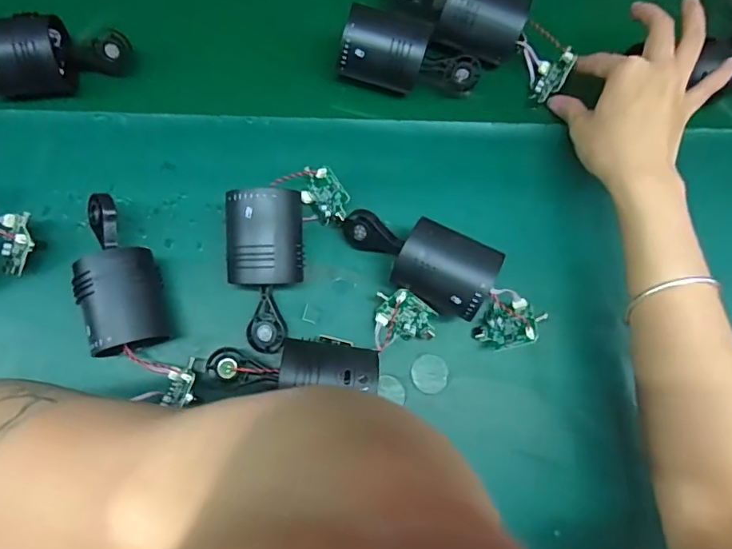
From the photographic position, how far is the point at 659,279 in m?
0.349

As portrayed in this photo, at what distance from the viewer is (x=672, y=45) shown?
15.24 inches

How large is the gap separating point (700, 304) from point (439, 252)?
0.169 m

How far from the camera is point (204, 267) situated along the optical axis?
0.377 meters

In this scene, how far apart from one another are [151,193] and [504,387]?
1.054 feet

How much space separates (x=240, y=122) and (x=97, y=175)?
123 millimetres

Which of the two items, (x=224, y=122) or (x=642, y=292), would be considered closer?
(x=642, y=292)

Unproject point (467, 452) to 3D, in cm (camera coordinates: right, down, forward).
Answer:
(7.5, 13.4, 37.7)

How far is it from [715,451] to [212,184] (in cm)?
38.5

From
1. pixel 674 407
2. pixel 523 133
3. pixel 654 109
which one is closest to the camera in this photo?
pixel 674 407

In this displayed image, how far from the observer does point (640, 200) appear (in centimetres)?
36.4

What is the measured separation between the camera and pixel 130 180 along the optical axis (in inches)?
15.01

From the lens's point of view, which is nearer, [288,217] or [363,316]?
[288,217]

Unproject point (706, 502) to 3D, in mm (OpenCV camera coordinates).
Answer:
(199, 134, 308)

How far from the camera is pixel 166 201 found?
38.3 cm

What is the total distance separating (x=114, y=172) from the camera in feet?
1.245

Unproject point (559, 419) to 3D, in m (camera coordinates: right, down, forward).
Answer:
(0.146, 0.111, 0.389)

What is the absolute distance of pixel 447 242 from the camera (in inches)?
13.97

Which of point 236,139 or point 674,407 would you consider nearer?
point 674,407

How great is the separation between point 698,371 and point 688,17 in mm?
265

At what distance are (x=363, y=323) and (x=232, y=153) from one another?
0.175 metres

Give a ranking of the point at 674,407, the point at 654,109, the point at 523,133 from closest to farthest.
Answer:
the point at 674,407, the point at 654,109, the point at 523,133

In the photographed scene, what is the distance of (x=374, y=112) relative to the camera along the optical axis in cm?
48.6
